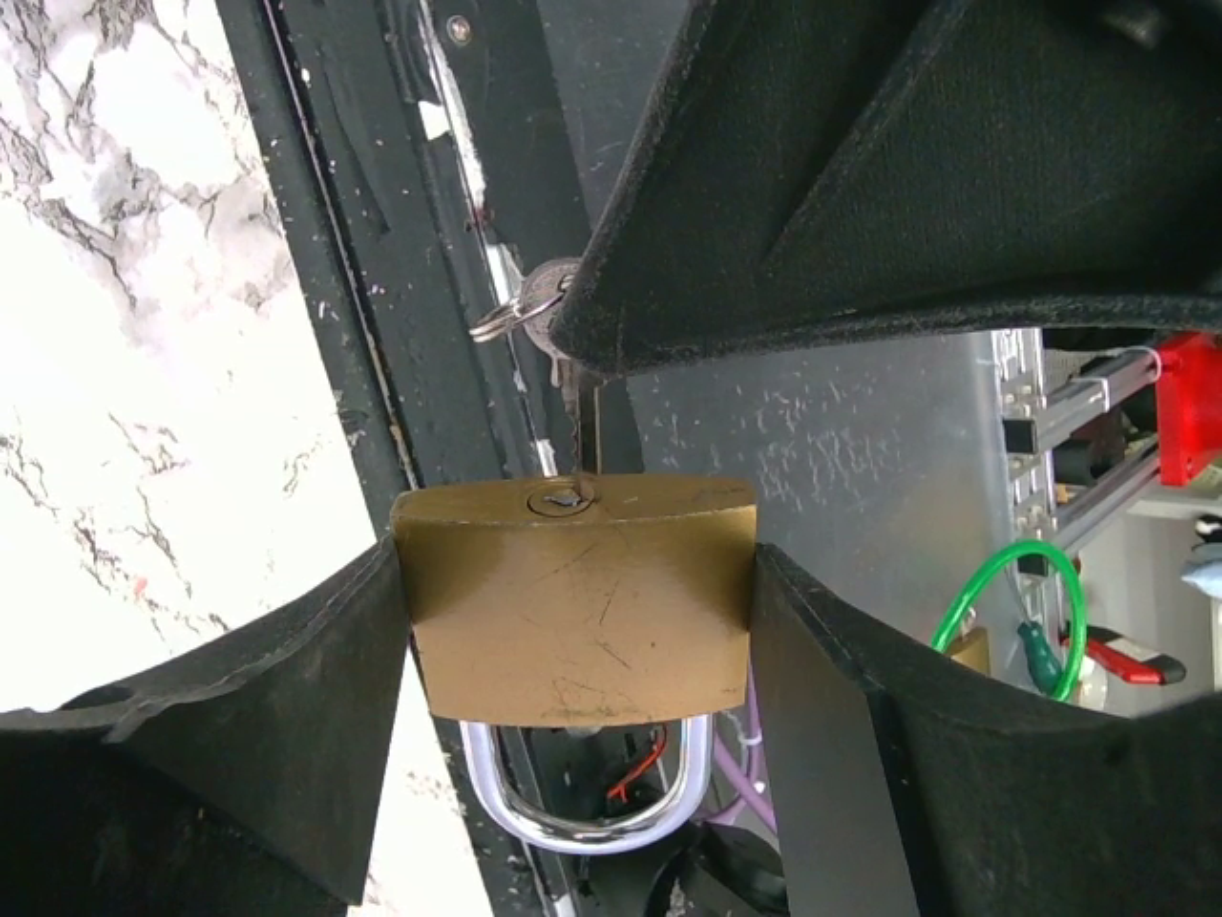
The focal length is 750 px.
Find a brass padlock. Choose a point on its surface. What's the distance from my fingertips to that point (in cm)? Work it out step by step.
Where the fingertips would meet: at (584, 562), depth ~ 14.9 cm
Brass padlock: at (587, 600), depth ~ 13.6 cm
Ahead = object depth - fingertip depth = 13.6 - 14.9 = -1.3 cm
Right of the fingertips ~ 0.1 cm
Down from the fingertips ~ 0.5 cm
Distance = sqrt(ahead**2 + right**2 + down**2) = sqrt((-1.3)**2 + 0.1**2 + 0.5**2) = 1.4 cm
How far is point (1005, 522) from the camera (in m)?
0.664
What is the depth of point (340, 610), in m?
0.104
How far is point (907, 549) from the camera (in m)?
0.576
